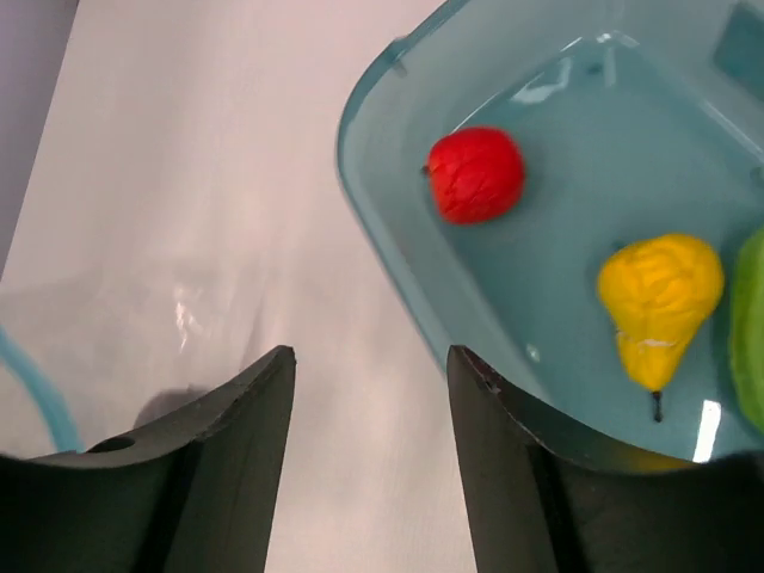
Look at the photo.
| breadth of the red round fake food near (475, 170) (m) | 0.061 |
